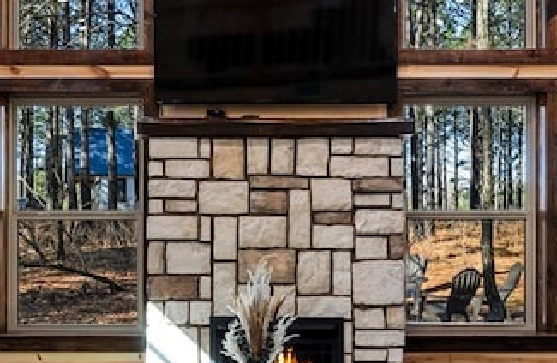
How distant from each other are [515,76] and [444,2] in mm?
634

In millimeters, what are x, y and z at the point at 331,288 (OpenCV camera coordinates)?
(294, 595, 4403)

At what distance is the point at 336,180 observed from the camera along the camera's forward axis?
448 centimetres

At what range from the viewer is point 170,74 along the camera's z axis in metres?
4.64

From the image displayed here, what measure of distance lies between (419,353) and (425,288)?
1.35ft

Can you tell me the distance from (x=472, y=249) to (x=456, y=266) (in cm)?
14

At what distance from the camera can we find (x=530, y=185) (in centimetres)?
482

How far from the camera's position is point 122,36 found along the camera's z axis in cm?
489

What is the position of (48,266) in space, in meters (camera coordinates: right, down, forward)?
(-1.39, 0.51, 4.81)

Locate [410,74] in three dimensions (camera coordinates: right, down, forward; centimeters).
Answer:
(77, -62, 472)

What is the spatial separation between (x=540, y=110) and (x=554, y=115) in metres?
0.10

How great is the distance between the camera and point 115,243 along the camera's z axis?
15.8 feet

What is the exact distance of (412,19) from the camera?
4.92m

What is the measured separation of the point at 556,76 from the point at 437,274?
135cm

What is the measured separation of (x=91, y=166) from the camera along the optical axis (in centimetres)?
487

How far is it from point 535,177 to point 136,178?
2408mm

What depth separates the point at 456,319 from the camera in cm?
474

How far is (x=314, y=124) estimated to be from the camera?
450 cm
